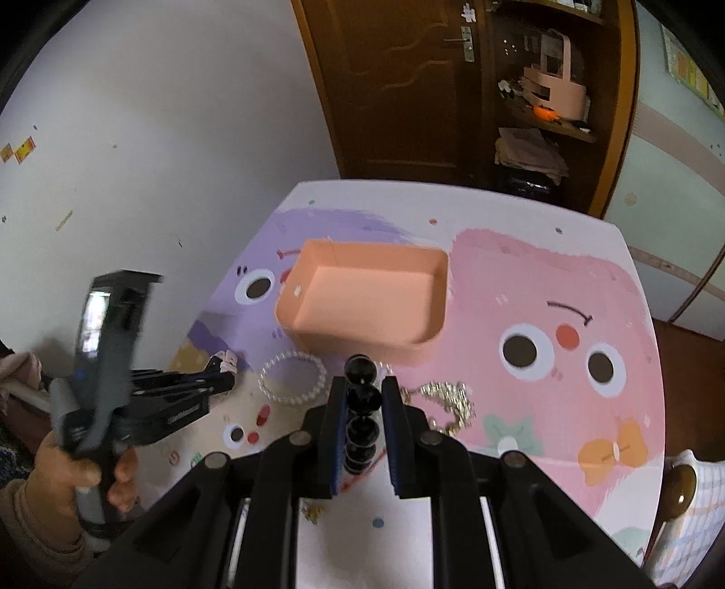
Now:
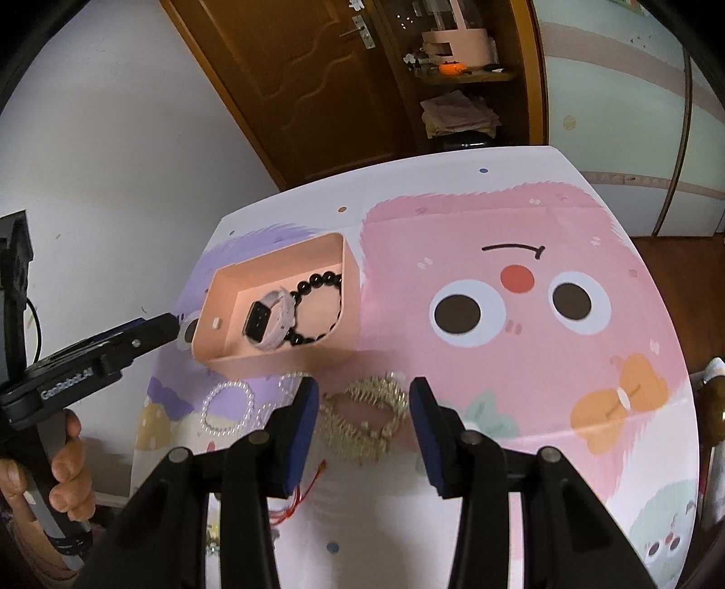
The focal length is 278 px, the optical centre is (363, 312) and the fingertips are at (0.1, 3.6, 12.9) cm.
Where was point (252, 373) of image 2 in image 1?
[329, 350]
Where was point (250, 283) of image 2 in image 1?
[336, 263]
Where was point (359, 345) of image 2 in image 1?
[437, 352]
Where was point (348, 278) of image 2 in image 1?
[444, 294]
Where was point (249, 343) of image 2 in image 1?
[333, 321]
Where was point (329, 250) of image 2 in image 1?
[428, 262]
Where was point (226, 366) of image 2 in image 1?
[301, 336]
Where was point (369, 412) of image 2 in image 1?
[438, 412]
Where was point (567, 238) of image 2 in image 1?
[609, 315]
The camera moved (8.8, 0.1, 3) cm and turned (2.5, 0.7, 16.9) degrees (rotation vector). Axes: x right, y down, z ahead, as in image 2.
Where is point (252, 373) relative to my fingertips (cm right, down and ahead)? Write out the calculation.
Same point in image 1: (329, 350)
Lens distortion: too large to triangulate
Depth ≈ 25.1 cm
Right of the camera ≈ -10.8 cm
Down from the camera ≈ 6.0 cm
From the fingertips = (right, down, depth) − fingertips = (-10.8, 6.0, 25.1) − (0.1, 3.6, 12.9) = (-10.9, 2.4, 12.2) cm
Would the fingertips close on that exact spot? no
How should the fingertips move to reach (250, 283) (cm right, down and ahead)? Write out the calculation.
Same point in image 1: (336, 263)
Lens distortion: too large to triangulate
Depth ≈ 33.0 cm
Right of the camera ≈ -14.2 cm
Down from the camera ≈ -3.6 cm
From the fingertips = (right, down, depth) − fingertips = (-14.2, -3.6, 33.0) − (0.1, 3.6, 12.9) = (-14.3, -7.2, 20.1) cm
Would the fingertips close on that exact spot? no
